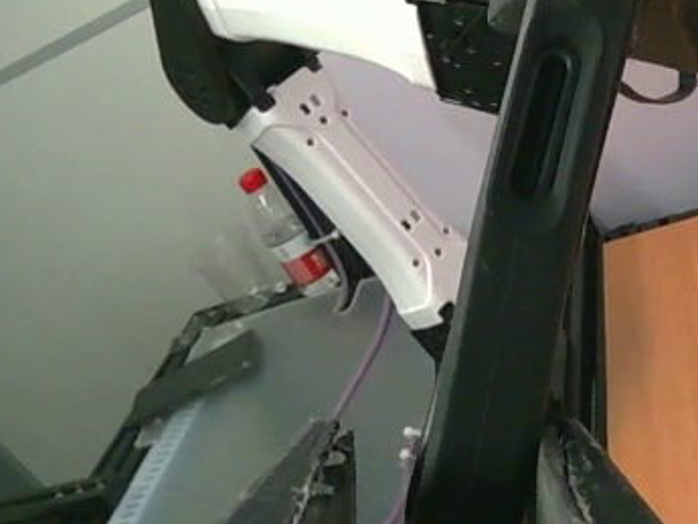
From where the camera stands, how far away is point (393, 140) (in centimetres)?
87.8

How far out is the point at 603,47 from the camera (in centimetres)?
8.9

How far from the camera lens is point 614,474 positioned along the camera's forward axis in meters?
0.079

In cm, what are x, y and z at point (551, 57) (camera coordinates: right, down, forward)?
(2.4, -2.4, 9.0)

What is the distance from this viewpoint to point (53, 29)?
3.468ft

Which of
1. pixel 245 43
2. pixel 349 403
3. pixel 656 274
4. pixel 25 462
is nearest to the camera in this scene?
pixel 245 43

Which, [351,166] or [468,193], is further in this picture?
[468,193]

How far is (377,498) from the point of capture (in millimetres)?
680

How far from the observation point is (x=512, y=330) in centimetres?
8.8

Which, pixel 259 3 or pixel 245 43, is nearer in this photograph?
pixel 259 3

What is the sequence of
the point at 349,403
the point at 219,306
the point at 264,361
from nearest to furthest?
the point at 349,403 → the point at 264,361 → the point at 219,306

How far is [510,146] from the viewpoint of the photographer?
9.0 centimetres

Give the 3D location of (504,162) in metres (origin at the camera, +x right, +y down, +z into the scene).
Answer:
(0.018, -0.011, 0.090)

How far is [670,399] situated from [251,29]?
0.406 meters

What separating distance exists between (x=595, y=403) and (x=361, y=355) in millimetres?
296

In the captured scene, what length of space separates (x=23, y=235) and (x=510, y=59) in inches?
44.13

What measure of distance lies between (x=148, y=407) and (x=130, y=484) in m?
0.110

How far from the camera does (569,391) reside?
64.5 centimetres

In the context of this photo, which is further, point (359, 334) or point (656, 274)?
point (359, 334)

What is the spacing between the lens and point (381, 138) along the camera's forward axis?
88.0 centimetres

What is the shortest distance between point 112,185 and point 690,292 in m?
0.820

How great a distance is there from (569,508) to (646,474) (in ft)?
1.739

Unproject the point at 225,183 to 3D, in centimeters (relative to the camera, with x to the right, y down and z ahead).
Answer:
(-16.6, -11.0, 110.3)
